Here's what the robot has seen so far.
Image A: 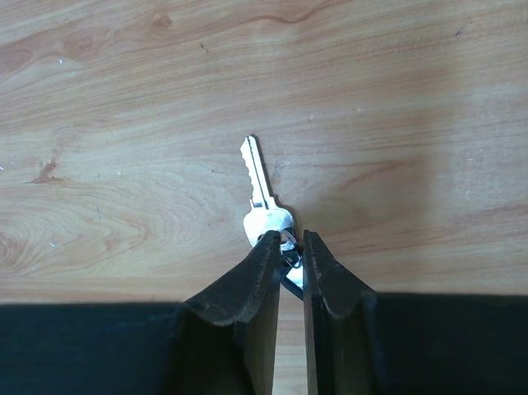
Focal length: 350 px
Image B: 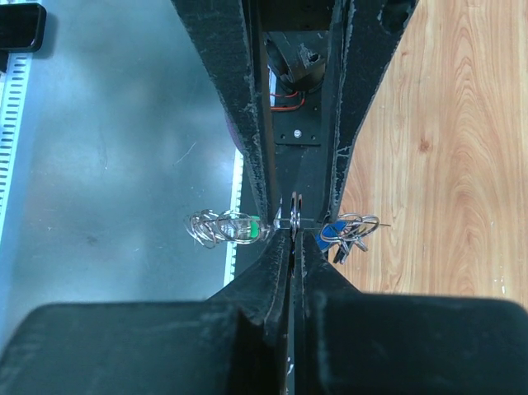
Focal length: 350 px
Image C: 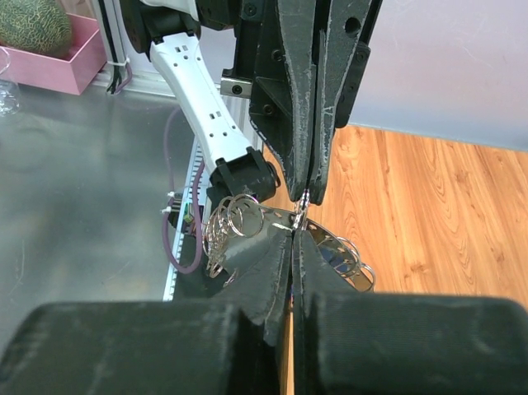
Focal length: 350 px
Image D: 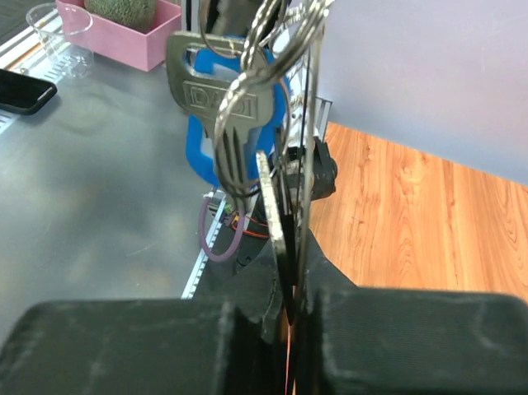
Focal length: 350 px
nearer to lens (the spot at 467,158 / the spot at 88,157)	The spot at 88,157.
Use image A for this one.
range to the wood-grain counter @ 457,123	0.12 m.
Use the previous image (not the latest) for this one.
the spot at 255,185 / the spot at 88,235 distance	0.27 m.
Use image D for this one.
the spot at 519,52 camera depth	0.55 m.
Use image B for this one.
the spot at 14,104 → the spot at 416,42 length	0.60 m.
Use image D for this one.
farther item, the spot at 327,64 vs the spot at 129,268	The spot at 327,64.
